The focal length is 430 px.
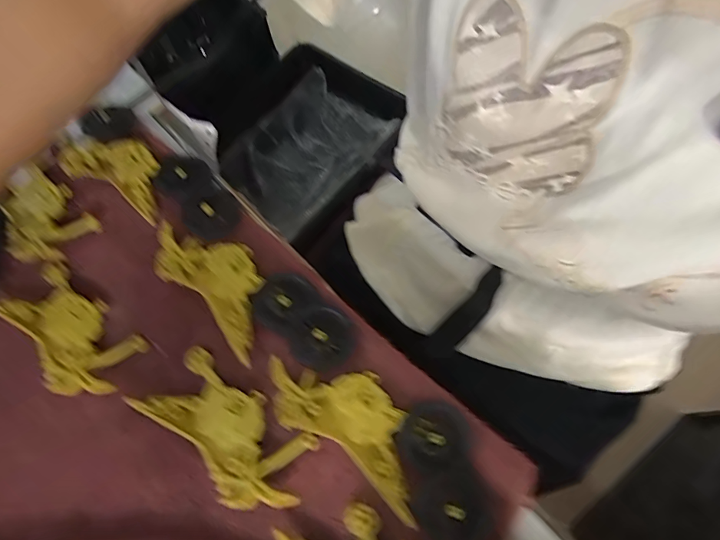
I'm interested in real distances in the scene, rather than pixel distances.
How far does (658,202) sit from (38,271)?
36.8 centimetres

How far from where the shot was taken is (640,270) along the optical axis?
8.63 inches

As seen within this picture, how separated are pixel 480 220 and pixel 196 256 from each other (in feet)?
0.66

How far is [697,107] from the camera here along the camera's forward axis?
17.8 cm

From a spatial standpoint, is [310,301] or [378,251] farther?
[378,251]

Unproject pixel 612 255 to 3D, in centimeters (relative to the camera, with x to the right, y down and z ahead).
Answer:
(13.3, -0.8, 22.6)

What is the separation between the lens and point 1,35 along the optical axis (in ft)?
0.76

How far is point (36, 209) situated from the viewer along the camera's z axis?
0.30 metres

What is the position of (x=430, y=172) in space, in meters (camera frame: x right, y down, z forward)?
(0.056, -0.077, 0.342)

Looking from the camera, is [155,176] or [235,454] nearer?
[235,454]

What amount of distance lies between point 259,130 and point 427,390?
93.5cm

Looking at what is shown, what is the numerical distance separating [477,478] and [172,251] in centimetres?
22.3

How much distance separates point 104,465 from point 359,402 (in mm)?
150

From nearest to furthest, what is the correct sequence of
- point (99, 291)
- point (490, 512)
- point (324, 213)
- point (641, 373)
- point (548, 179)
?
point (490, 512) → point (548, 179) → point (99, 291) → point (641, 373) → point (324, 213)

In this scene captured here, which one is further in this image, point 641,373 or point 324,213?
point 324,213

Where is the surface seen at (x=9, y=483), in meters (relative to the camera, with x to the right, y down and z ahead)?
(-0.199, 0.121, 0.245)

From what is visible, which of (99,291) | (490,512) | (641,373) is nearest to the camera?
(490,512)

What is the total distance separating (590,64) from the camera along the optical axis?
194 millimetres

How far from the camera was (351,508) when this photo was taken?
22.5cm

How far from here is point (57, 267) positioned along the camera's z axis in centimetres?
28.9

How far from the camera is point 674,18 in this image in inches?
6.44

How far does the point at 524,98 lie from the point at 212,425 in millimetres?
242

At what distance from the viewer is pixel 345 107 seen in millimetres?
1067
